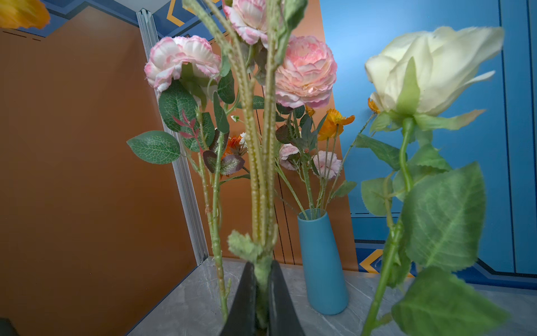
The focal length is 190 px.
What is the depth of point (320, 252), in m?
0.424
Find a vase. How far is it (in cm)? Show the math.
Position in the image: (321, 261)
Edge pixels: (316, 219), (330, 314)
Size in pixels = sqrt((330 - 316)^2 + (314 - 219)^2) = 96 px
True size: about 21.1 cm
Depth = focal length * true size / size in pixels = 190 * 21.1 / 96 = 41.8 cm
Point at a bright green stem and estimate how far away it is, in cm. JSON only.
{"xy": [409, 124], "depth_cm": 14.3}
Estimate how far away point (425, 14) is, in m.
0.414
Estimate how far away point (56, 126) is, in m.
0.479
